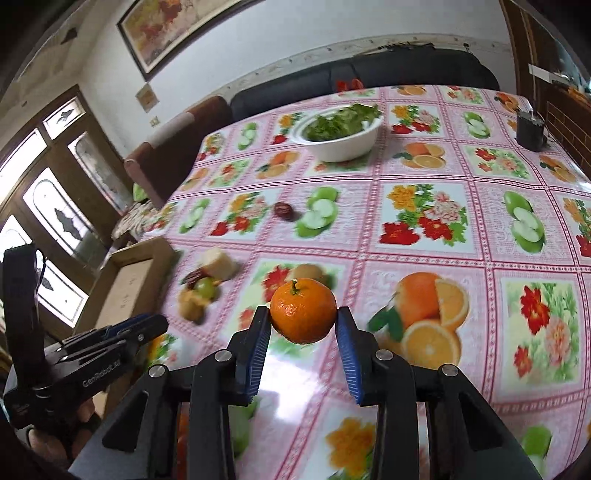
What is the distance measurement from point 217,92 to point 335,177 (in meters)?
1.937

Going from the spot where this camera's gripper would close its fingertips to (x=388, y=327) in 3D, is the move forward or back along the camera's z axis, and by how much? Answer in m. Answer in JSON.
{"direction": "forward", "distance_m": 0.030}

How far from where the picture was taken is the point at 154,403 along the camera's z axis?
4.8 centimetres

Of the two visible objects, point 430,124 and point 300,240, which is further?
point 430,124

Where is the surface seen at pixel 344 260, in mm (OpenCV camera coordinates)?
(41, 5, 213)

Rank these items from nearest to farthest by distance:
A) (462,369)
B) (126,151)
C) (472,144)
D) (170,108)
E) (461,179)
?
(462,369) → (461,179) → (472,144) → (170,108) → (126,151)

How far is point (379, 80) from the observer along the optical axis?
3.117 feet

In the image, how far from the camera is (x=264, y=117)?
18.70 inches

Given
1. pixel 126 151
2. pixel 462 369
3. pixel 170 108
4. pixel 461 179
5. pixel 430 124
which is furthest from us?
pixel 126 151

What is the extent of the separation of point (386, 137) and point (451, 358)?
0.344 metres

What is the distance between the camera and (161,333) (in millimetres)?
172

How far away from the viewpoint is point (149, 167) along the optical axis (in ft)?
3.563

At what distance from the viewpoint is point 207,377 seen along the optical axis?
63 millimetres

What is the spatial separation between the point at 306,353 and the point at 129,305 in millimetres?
301

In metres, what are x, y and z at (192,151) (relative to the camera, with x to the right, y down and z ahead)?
(-0.766, -0.724, 1.364)

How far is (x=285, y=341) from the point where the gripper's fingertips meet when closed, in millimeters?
66

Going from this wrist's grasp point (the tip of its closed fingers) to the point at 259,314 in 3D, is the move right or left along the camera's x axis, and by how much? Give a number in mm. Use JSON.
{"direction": "left", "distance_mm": 22}

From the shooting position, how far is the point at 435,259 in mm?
177

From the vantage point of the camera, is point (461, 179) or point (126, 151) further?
point (126, 151)

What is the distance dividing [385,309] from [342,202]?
0.143 m

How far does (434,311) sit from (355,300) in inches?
2.63

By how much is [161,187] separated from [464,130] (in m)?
1.514

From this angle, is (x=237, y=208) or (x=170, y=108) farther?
(x=170, y=108)

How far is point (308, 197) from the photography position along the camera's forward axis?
0.293m

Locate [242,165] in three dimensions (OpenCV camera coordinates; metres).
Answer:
(-0.123, -0.188, 0.444)

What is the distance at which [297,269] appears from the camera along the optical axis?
0.201m

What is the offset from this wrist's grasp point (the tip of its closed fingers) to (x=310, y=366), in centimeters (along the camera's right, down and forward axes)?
(0.6, 5.0, 3.2)
